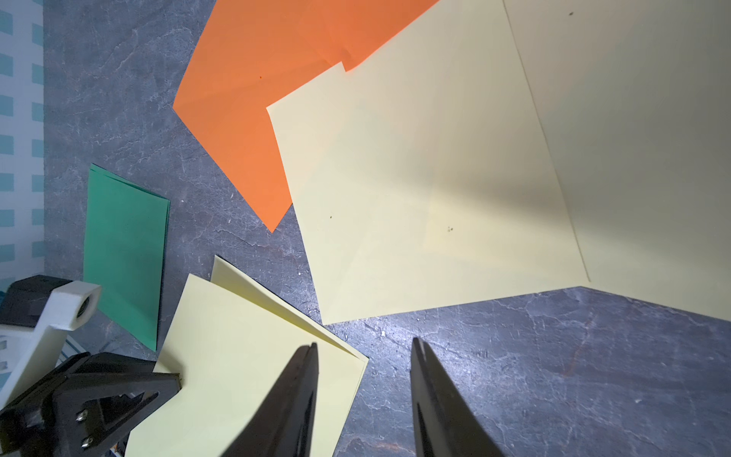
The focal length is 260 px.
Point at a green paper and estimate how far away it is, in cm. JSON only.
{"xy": [125, 211], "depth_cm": 34.2}
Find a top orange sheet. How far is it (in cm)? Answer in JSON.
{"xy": [267, 45], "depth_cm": 23.4}
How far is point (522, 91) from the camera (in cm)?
15.8
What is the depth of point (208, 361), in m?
0.281
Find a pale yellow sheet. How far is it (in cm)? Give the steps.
Location: (432, 216)
Edge pixels: (388, 42), (455, 303)
Size in the image = √((455 - 388)² + (303 - 42)²) = 269 px
True size ≈ 18.4 cm
Distance from the camera = focal length × true size / size in the image = 260 × 18.4 / 269 = 17.8 cm
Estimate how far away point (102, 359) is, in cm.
23.7
